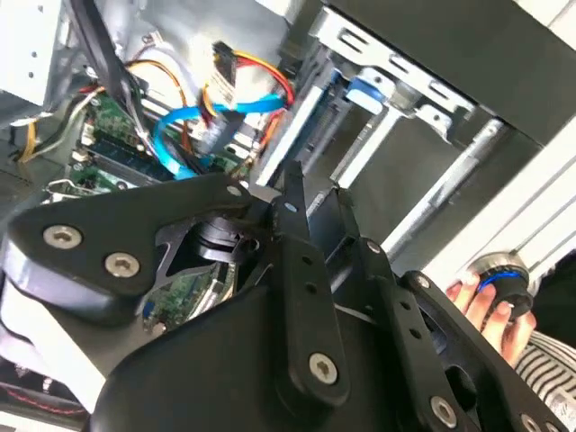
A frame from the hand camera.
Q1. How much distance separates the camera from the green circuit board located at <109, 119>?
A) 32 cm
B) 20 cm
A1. A

